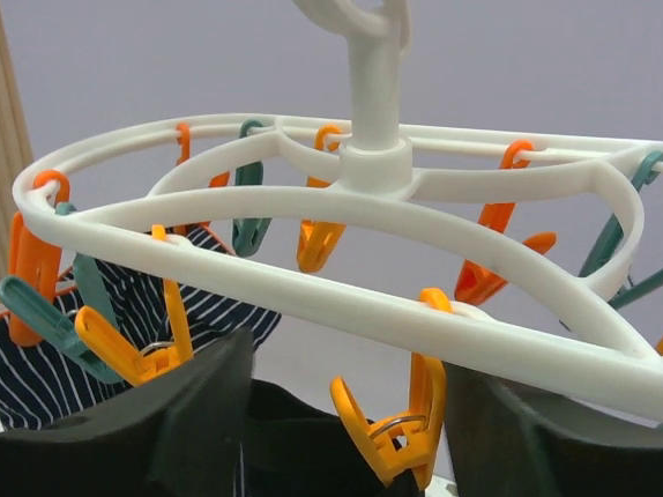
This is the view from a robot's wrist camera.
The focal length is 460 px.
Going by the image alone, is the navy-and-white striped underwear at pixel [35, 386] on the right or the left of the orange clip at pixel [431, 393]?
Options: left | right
left
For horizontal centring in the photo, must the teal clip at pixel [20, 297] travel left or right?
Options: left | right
right
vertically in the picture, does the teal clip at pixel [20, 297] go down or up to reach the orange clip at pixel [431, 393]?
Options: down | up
down
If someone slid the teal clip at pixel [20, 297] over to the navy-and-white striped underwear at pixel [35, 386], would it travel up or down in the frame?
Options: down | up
down
